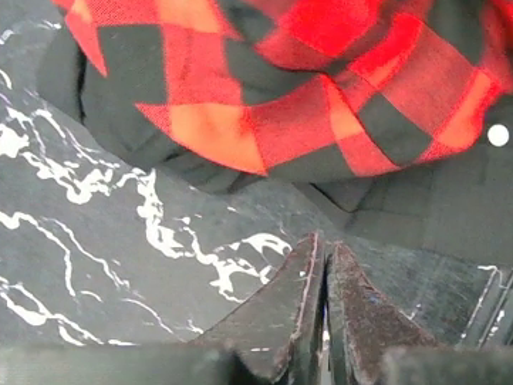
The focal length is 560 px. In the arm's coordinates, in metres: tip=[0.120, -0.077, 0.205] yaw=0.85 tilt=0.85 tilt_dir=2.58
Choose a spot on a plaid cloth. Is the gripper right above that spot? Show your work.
Plaid cloth: pixel (316, 9)
Spot straight below the gripper: (388, 205)
Error right in the image ≈ -0.019 m
Error up in the image ≈ 0.087 m
Image right, in the arm's axes = (cos(yaw), sin(yaw)) = (cos(0.85), sin(0.85)) = (0.660, 0.751)
Image up, in the arm's axes = (-sin(yaw), cos(yaw)) = (-0.751, 0.660)
Move = error right × image right + error up × image up = -0.019 × (0.660, 0.751) + 0.087 × (-0.751, 0.660) = (-0.078, 0.043) m
New position = tip + move = (0.120, -0.077) + (-0.078, 0.043) = (0.042, -0.034) m
Distance to move = √((-0.078)² + 0.043²) = 0.089 m
Lined up (within 0.02 m)? 0.089 ≥ 0.02, so no
